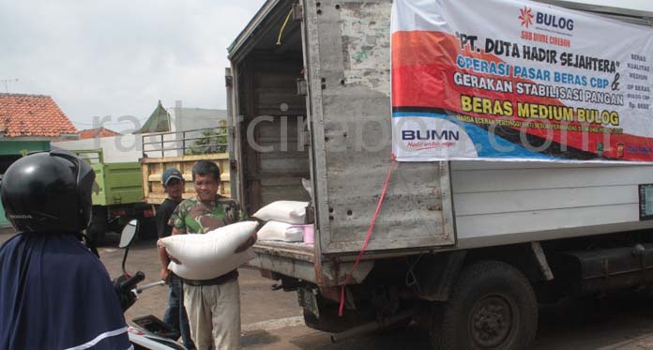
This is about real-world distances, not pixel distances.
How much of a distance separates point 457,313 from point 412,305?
1.38ft

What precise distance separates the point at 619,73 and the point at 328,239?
3.04 meters

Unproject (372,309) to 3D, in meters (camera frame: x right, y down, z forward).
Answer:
(0.34, 1.01, 4.03)

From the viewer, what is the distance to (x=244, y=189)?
536 centimetres

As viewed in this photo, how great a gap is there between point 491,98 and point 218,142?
19.5 ft

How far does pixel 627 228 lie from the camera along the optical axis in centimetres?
470

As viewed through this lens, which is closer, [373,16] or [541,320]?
[373,16]

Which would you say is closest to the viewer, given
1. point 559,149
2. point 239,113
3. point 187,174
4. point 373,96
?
point 373,96

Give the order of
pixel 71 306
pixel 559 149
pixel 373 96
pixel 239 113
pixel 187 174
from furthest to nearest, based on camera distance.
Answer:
pixel 187 174 > pixel 239 113 > pixel 559 149 > pixel 373 96 > pixel 71 306

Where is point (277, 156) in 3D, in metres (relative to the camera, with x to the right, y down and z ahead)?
(-0.53, -0.20, 5.75)

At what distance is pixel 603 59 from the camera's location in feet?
14.5

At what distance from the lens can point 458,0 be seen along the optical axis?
3709 mm

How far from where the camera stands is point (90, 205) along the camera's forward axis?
69.7 inches

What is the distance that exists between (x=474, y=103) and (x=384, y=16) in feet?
2.86

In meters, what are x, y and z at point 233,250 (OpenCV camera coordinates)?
(-0.56, 0.45, 3.21)

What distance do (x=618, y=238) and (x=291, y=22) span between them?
12.1 ft

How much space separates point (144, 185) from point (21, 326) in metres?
9.55

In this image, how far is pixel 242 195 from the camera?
17.4 feet

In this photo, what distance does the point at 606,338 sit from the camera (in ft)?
16.2

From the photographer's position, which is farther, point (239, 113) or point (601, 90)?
point (239, 113)

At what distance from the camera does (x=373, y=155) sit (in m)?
3.43

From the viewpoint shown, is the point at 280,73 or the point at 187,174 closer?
the point at 280,73

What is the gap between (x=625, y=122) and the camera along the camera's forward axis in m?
4.58
